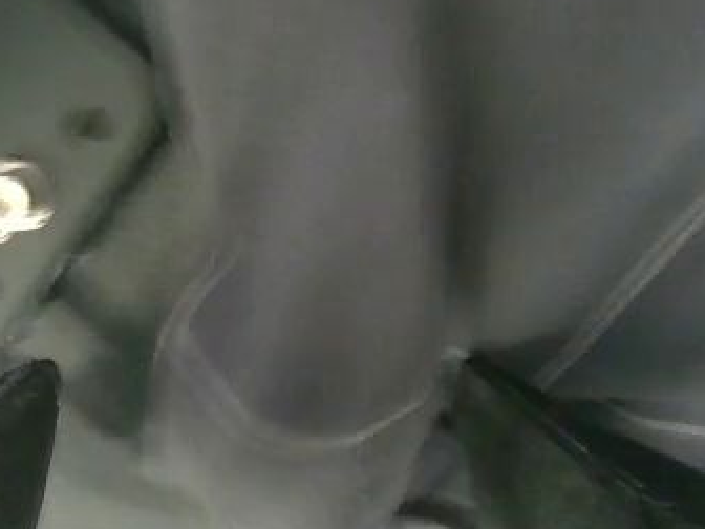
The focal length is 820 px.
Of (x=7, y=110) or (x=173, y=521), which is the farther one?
(x=173, y=521)

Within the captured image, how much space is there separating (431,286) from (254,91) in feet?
0.148

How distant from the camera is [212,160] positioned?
145 millimetres

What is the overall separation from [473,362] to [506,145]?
0.038 m

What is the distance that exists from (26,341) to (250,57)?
0.070m

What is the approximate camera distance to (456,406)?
0.150m

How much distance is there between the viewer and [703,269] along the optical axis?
0.455 ft

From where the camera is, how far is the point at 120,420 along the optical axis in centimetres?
15.8

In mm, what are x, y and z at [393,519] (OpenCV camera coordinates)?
(8, 49, 158)

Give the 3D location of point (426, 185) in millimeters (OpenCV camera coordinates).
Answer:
(12, -13, 138)

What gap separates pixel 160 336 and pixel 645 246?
8.7cm

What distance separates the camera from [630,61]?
0.134 metres

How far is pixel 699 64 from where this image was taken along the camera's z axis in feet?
0.435

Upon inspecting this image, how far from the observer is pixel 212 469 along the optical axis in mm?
155

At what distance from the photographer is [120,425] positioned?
15.8 centimetres

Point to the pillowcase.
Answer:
(309, 397)

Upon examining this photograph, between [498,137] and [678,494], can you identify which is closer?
[678,494]
